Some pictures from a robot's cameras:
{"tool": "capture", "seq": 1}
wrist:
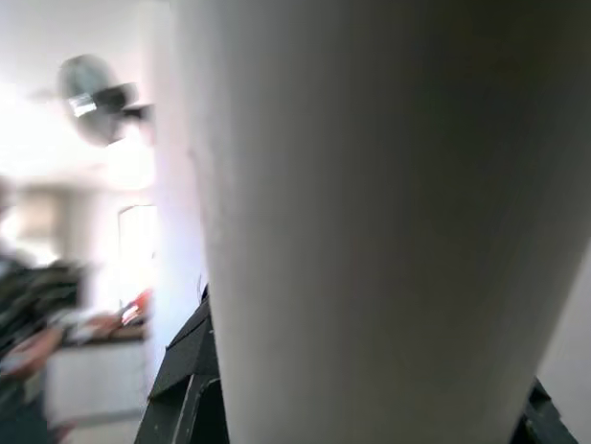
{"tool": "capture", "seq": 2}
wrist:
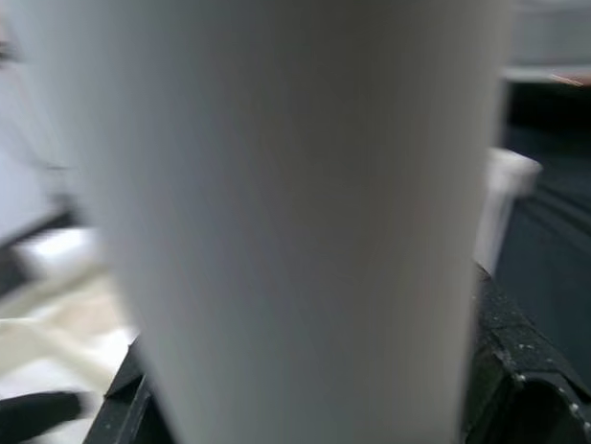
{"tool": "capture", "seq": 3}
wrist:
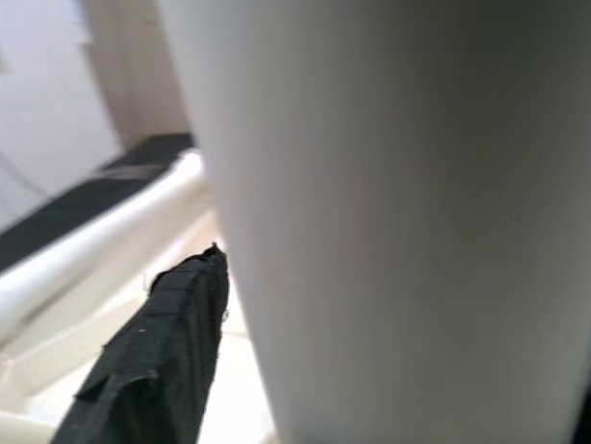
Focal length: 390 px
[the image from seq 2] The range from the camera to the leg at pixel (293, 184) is 0.047 metres.
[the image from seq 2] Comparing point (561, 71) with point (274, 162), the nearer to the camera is point (274, 162).
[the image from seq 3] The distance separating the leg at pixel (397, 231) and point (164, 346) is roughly 0.042 metres.
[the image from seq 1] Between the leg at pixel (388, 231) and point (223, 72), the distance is 0.027 metres.
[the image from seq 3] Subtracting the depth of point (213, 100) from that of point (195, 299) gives 0.026 metres.
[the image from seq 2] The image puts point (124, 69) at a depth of 0.044 metres.
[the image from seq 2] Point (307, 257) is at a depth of 0.051 metres.
